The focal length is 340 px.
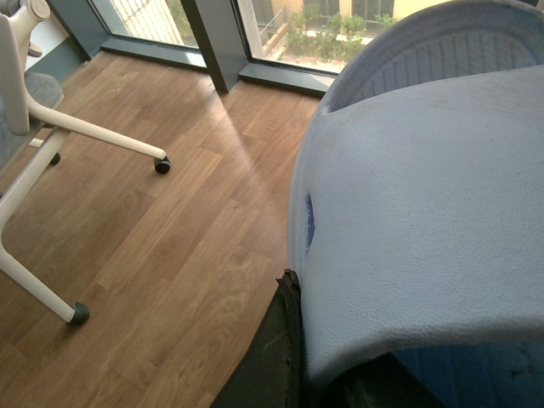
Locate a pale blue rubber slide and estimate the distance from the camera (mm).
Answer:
[425, 195], 67 mm

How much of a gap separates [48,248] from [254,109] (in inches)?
30.64

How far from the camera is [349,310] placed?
0.064 m

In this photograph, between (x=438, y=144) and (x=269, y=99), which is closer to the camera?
(x=438, y=144)

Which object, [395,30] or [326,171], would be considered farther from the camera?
[395,30]

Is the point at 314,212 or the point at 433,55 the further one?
the point at 433,55

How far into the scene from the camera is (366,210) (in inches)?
2.78

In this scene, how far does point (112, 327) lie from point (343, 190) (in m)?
0.900

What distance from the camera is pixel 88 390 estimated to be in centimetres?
75.5

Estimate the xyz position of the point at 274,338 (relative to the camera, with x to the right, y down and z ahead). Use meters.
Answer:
(0.001, 0.025, 0.066)

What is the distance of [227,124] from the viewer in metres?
1.144

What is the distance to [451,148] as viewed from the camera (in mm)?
72

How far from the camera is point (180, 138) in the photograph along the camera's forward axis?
1.158 meters

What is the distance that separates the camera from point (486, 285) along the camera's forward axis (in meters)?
0.056

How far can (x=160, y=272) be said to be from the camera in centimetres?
88.3

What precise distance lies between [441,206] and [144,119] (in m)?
1.343

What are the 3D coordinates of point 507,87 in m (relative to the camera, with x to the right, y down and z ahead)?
(0.058, -0.030, 0.083)

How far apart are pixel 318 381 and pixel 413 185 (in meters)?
0.043
